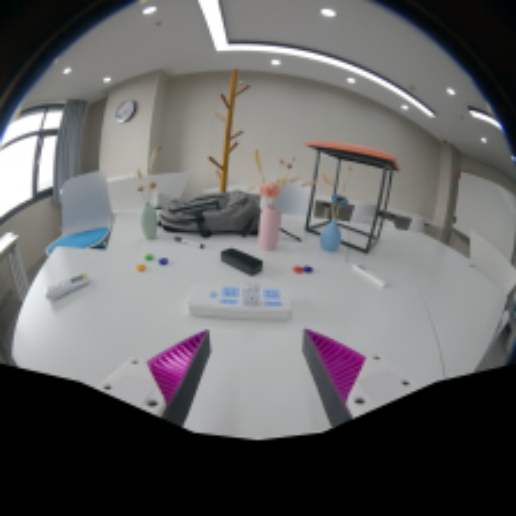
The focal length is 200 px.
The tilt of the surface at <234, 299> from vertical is 88°.
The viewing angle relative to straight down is 65°.
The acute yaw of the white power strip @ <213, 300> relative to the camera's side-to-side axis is 2°.
